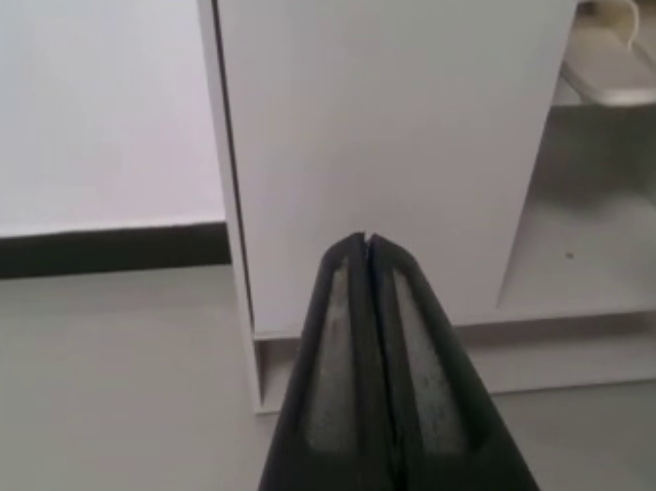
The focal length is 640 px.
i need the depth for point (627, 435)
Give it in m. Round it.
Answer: 0.65
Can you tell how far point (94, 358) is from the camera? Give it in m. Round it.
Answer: 0.69
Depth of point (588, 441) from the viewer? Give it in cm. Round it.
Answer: 64
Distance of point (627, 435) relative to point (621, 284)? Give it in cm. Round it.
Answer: 17
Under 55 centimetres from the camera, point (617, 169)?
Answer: No
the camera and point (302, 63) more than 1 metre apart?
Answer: No
